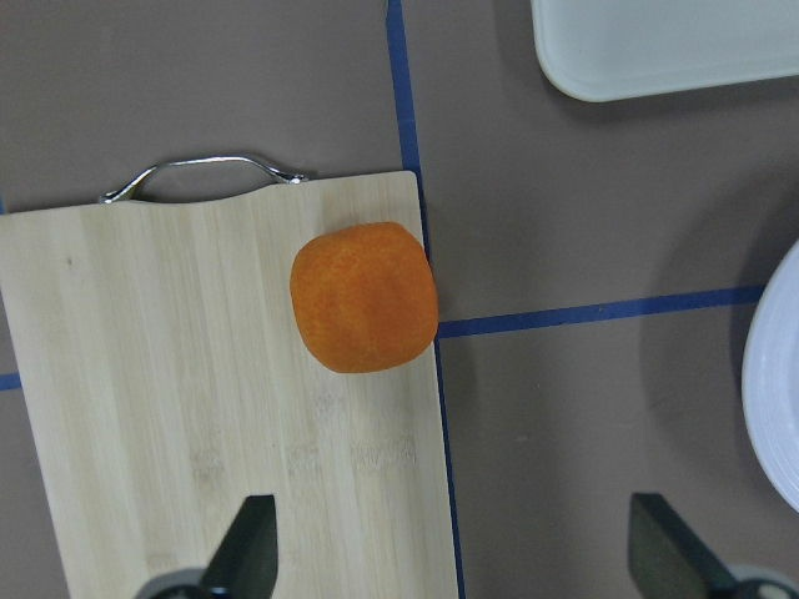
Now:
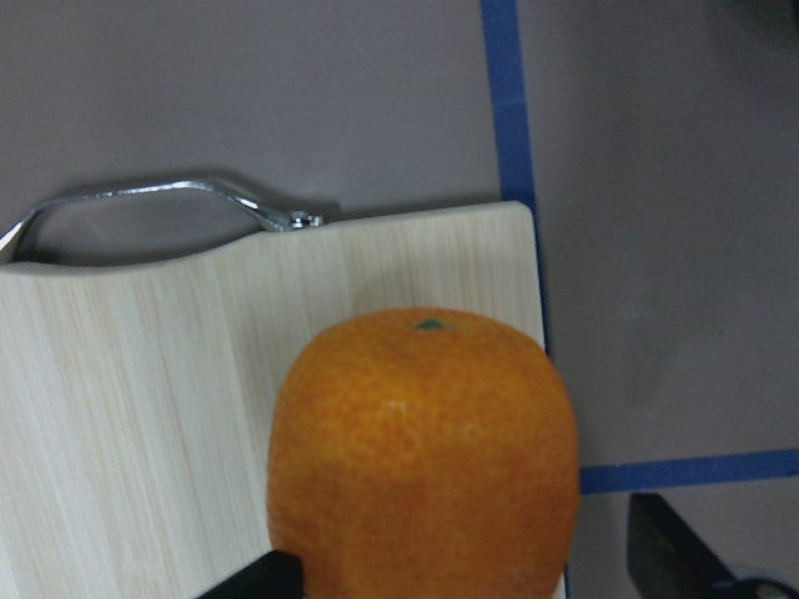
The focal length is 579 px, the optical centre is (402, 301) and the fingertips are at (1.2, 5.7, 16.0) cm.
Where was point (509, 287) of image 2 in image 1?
[405, 215]
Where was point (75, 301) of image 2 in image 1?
[171, 220]
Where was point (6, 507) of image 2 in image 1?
[114, 345]
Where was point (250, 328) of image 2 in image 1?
[268, 236]
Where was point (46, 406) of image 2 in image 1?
[147, 281]
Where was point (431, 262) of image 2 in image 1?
[365, 202]
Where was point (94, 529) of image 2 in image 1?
[167, 356]
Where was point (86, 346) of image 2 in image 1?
[174, 245]
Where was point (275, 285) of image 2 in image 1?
[283, 212]
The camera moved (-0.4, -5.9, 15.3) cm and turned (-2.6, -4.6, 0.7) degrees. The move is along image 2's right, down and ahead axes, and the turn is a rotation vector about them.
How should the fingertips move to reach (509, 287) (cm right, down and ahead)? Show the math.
In image 1: (405, 215)
Lens distortion: small
Corrected for the turn = (405, 215) rotated by (2.6, 4.6, -0.7) degrees = (451, 187)
Disparity in y = 187 − 287 = -100 px
Pixels from centre = 187 − 301 = -114 px
Depth = (focal length × move down − pixels from centre × move ahead) ÷ disparity = (579 × (-5.9) − (-114) × 15.3) ÷ (-100) = (-3416.1 − (-1744.2)) ÷ (-100) = -1671.9 ÷ (-100) = 16.7 cm
Right of the camera = (x − centre x) × depth ÷ focal length = (509 − 402) × 16.7 ÷ 579 = 3.1 cm
Down from the camera = (y − centre y) × depth ÷ focal length = (287 − 301) × 16.7 ÷ 579 = -0.4 cm
Offset = (right, down, depth) − fingertips = (3.1, -0.4, 16.7) − (1.2, 5.7, 16.0) = (1.9, -6.1, 0.7) cm
Between the fingers? no
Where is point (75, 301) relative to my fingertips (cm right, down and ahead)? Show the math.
In image 1: (171, 220)
Lens distortion: small
Corrected for the turn = (171, 220) rotated by (2.6, 4.6, -0.7) degrees = (221, 198)
Disparity in x = 221 − 75 = 146 px
Pixels from centre = 221 − 402 = -181 px
Depth = (focal length × move right − pixels from centre × move ahead) ÷ disparity = (579 × (-0.4) − (-181) × 15.3) ÷ 146 = (-231.6 − (-2769.3)) ÷ 146 = 2537.7 ÷ 146 = 17.4 cm
Right of the camera = (x − centre x) × depth ÷ focal length = (75 − 402) × 17.4 ÷ 579 = -9.8 cm
Down from the camera = (y − centre y) × depth ÷ focal length = (301 − 301) × 17.4 ÷ 579 = 0.0 cm
Offset = (right, down, depth) − fingertips = (-9.8, 0.0, 17.4) − (1.2, 5.7, 16.0) = (-11.0, -5.7, 1.4) cm
Between the fingers? no
